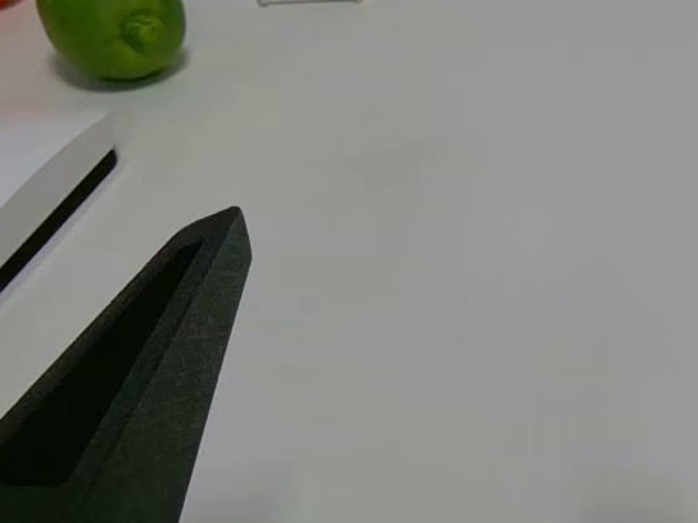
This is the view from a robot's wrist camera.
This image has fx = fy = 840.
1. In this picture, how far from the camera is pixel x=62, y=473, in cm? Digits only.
9.0
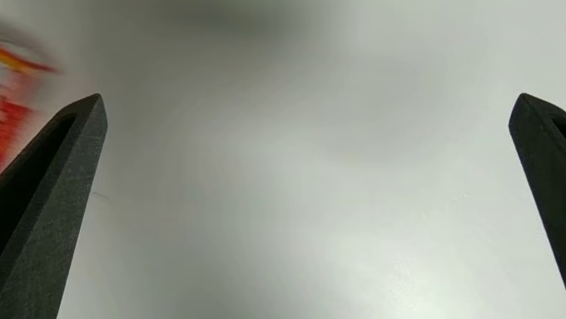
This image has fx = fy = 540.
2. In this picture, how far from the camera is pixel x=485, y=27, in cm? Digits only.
28.9
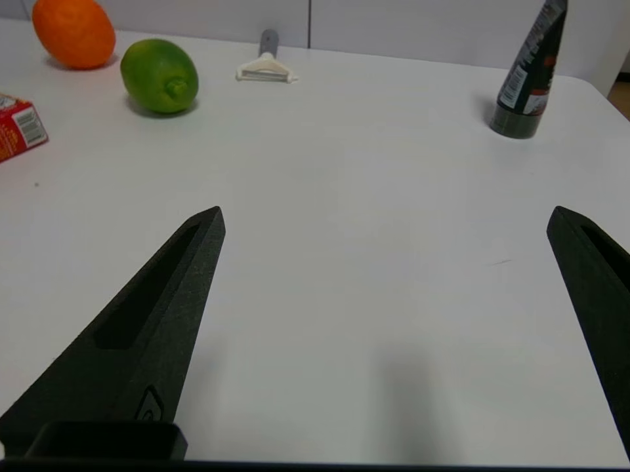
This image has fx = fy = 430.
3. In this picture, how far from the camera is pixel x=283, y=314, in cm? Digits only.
24.2
